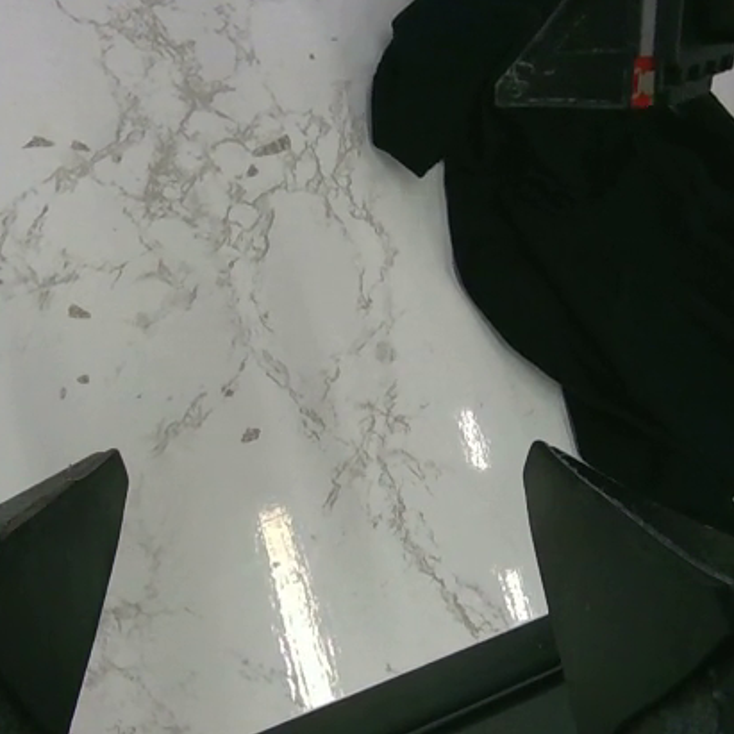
Work out how far the gripper fingertips are from the black cloth at 631,243. Report lengths in cm.
=> 38.7 centimetres
